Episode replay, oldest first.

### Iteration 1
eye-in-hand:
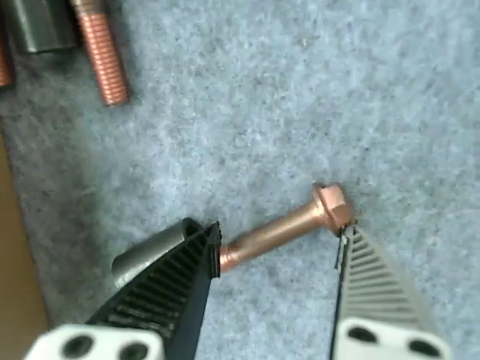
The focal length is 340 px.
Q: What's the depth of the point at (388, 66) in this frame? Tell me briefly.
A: 10.8 centimetres, roughly.
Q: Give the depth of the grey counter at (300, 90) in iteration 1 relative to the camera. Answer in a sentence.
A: The grey counter at (300, 90) in iteration 1 sits about 11.2 centimetres away.

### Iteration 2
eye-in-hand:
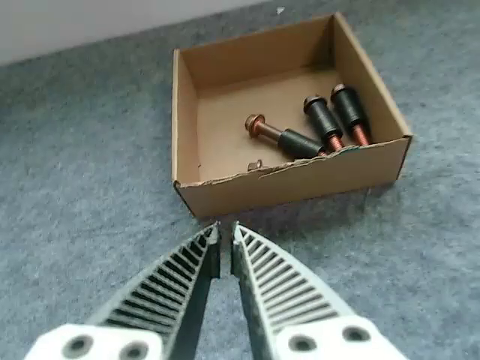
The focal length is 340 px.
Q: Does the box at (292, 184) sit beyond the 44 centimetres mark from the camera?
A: no
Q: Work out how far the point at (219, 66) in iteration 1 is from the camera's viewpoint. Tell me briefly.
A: It's roughly 11.1 centimetres from the lens.
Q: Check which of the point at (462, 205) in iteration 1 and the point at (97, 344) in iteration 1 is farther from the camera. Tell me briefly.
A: It's the point at (462, 205) in iteration 1.
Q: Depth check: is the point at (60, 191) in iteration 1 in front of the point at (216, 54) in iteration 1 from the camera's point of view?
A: no
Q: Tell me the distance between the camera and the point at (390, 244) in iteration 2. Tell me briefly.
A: Depth: 21.7 centimetres.
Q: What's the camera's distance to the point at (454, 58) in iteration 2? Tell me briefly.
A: 30.1 centimetres or so.
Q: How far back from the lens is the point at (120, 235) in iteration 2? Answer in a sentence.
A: The camera is 26.6 centimetres from the point at (120, 235) in iteration 2.
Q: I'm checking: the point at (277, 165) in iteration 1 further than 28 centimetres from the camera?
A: no
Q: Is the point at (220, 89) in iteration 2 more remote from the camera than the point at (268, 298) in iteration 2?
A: yes
